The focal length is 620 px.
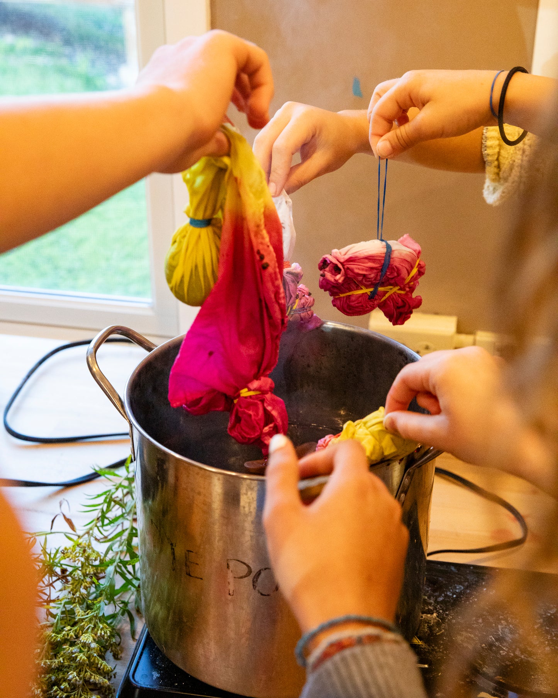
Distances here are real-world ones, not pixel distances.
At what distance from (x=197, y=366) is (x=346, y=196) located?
605 millimetres

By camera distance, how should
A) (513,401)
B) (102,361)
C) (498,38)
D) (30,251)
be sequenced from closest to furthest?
(513,401)
(498,38)
(102,361)
(30,251)

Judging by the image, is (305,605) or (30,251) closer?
(305,605)

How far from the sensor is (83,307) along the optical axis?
4.19 ft

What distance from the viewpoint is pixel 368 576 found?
35 centimetres

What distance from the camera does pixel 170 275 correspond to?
1.65ft

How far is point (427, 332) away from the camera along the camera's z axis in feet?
3.43

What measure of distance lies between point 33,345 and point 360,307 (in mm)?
795

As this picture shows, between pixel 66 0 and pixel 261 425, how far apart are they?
3.08ft

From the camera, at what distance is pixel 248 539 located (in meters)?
0.47

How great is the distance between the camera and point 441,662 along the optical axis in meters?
0.59

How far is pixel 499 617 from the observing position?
64 cm

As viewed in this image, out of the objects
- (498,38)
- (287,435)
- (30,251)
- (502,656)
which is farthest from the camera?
(30,251)

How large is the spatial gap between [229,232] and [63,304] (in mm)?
901

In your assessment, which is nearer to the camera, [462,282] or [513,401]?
[513,401]

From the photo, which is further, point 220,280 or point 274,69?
point 274,69

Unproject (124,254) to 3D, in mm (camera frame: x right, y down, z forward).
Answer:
(-331, -202, 1325)

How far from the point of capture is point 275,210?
0.49 meters

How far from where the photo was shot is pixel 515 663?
0.59 m

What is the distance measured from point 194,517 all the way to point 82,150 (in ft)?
0.95

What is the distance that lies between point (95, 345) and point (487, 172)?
53cm

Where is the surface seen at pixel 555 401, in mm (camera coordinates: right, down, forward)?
(138, 26, 310)

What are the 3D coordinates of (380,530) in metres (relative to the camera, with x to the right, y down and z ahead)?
(0.06, 0.11, 0.38)
